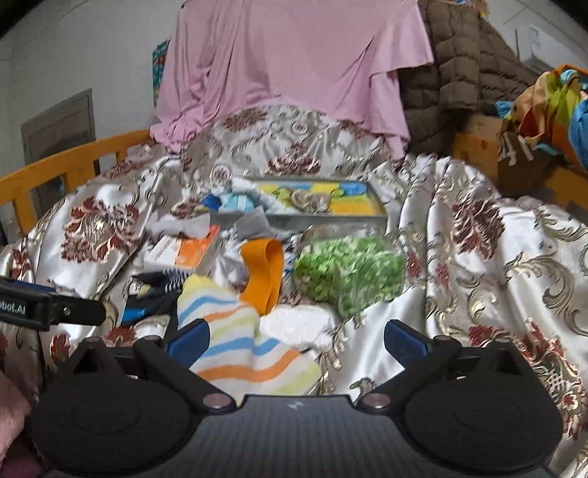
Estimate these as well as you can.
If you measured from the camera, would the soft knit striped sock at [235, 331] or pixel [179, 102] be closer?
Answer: That's the soft knit striped sock at [235, 331].
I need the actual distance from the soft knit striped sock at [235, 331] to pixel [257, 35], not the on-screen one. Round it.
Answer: About 130cm.
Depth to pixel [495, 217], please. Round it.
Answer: Looks like 38cm.
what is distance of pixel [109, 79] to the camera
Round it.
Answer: Looks like 106cm.
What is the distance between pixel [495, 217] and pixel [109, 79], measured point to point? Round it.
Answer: 188cm
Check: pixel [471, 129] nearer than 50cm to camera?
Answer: Nope
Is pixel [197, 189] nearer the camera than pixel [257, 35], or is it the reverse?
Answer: Pixel [197, 189] is nearer the lens.
